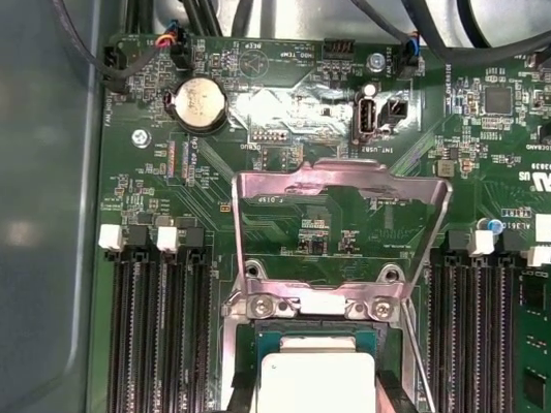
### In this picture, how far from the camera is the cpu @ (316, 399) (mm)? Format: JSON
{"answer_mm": 141}

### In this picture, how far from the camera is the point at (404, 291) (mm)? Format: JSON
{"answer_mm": 147}

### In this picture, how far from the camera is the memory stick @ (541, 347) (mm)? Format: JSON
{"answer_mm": 139}

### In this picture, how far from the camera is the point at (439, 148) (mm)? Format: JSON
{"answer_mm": 166}

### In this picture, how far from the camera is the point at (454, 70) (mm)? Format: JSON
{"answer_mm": 169}

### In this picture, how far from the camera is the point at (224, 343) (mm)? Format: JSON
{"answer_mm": 159}

